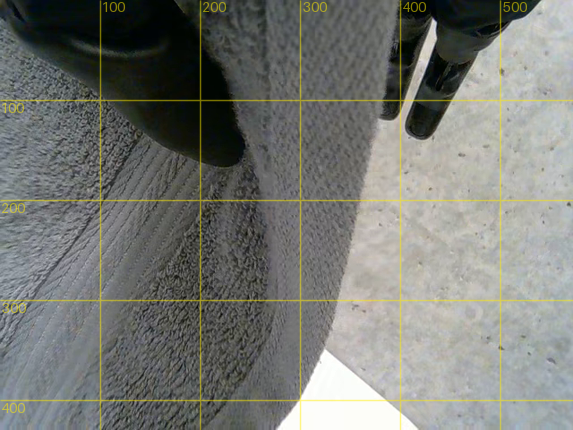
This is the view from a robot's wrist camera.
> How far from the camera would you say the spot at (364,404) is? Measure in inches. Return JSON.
{"value_in": 23.7}
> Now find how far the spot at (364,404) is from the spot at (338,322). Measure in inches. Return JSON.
{"value_in": 5.9}
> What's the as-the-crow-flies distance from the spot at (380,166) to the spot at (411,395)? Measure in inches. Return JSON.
{"value_in": 17.0}
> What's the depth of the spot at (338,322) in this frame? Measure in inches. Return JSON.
{"value_in": 27.2}
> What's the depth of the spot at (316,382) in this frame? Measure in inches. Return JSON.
{"value_in": 22.6}
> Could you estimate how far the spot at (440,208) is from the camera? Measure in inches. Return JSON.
{"value_in": 25.0}
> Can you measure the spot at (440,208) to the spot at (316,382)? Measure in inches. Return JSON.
{"value_in": 14.6}
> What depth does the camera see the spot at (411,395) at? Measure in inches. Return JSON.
{"value_in": 25.6}
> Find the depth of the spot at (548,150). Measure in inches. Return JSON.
{"value_in": 22.9}
